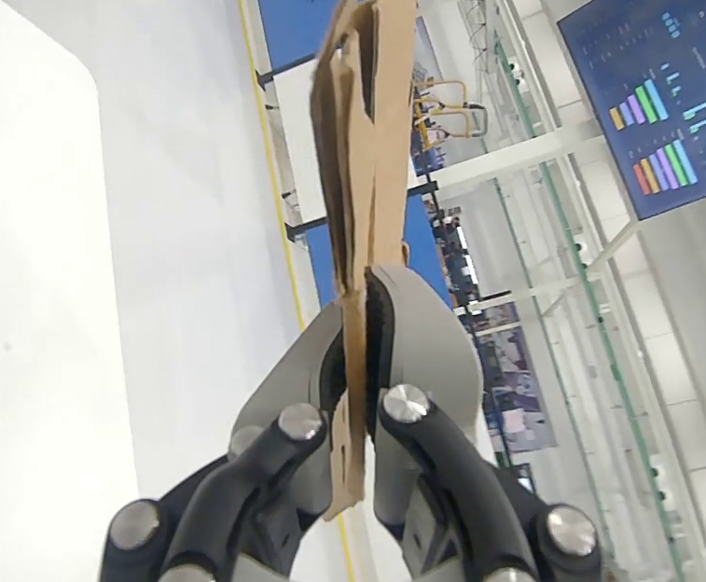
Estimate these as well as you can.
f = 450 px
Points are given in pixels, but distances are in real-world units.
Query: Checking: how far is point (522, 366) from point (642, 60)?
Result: 3.22 metres
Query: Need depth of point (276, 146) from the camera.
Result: 3.88 metres
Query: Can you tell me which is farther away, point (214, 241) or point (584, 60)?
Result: Point (584, 60)
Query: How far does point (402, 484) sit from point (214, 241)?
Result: 2.74 metres
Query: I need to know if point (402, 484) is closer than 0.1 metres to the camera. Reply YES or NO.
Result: YES
